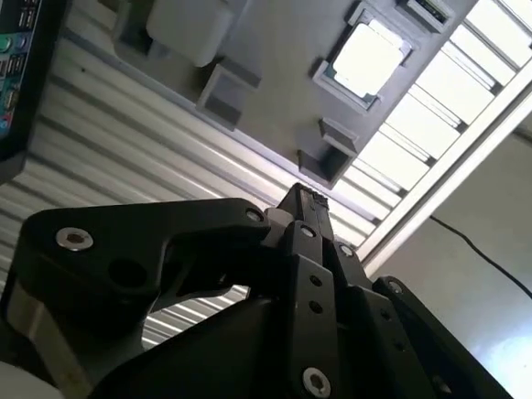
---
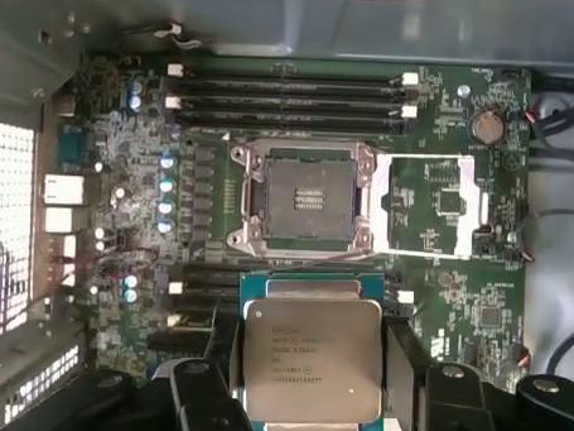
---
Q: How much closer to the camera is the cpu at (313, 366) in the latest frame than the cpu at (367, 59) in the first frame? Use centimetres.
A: 11.9
